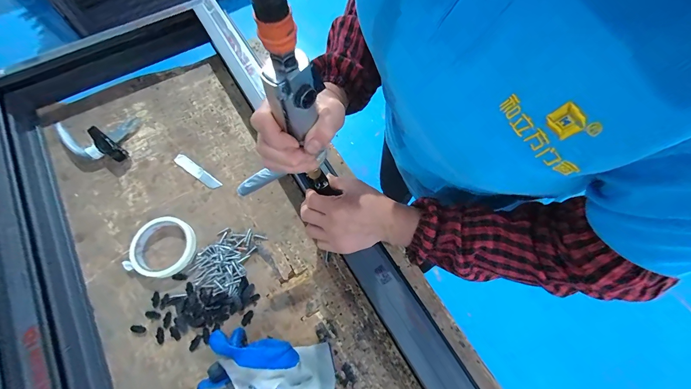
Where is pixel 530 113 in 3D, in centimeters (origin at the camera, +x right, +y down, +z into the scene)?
(12.4, -5.4, 19.5)

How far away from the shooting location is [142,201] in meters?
0.507

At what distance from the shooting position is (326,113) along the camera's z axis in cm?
27.9

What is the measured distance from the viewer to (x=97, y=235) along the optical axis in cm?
48.4

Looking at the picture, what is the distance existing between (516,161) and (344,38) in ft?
0.795

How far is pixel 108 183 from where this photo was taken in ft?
1.692

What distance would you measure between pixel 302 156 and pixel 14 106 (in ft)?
2.067

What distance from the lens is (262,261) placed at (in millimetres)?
471

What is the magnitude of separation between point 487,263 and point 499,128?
17.8 cm

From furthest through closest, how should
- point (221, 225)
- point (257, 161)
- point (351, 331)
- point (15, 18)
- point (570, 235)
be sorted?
point (15, 18) > point (257, 161) > point (221, 225) > point (351, 331) > point (570, 235)

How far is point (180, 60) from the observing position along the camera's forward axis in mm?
640

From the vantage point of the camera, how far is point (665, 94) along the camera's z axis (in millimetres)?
138

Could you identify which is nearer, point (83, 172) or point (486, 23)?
point (486, 23)

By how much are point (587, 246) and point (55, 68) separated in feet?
2.837

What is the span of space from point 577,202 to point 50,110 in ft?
2.824

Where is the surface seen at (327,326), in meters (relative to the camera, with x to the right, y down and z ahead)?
(-0.027, 0.199, 0.437)

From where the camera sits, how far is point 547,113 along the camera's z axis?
0.186m

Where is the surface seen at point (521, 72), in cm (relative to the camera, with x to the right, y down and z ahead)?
(11.7, -8.1, 19.2)

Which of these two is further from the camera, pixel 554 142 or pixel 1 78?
pixel 1 78

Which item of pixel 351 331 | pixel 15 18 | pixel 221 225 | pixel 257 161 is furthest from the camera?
pixel 15 18

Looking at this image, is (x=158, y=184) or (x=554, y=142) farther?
(x=158, y=184)

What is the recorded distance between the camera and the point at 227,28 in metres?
0.570

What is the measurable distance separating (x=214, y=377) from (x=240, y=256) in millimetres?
166
